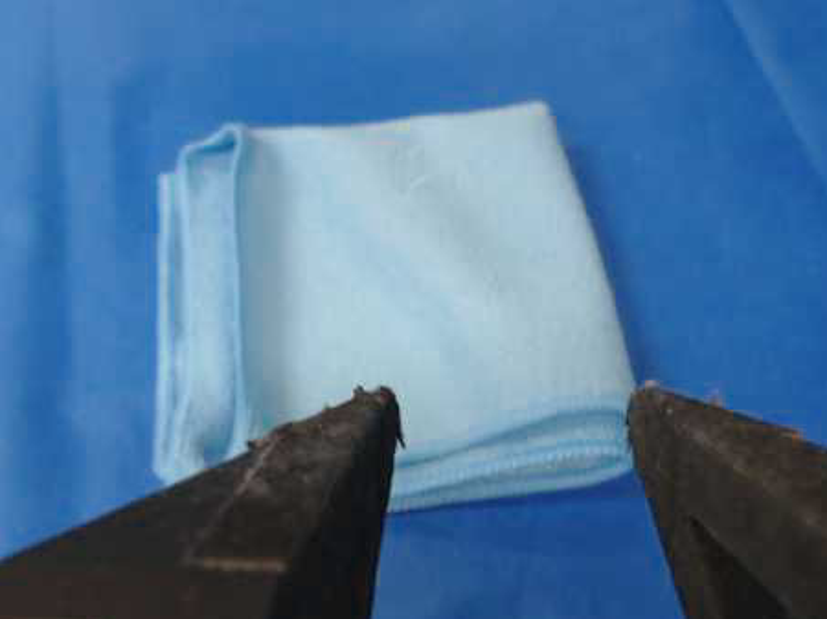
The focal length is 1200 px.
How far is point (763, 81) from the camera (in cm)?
47.0
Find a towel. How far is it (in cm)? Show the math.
Location: (416, 258)
Opposite edges: (158, 327), (611, 296)
Apparent size = sqrt((611 - 158)**2 + (327 - 296)**2) = 454 px
Physical size ~ 14.8 cm
Depth = focal length * physical size / apparent size = 1200 * 14.8 / 454 = 39.1 cm
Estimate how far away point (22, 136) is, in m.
0.468
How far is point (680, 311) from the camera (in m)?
0.395
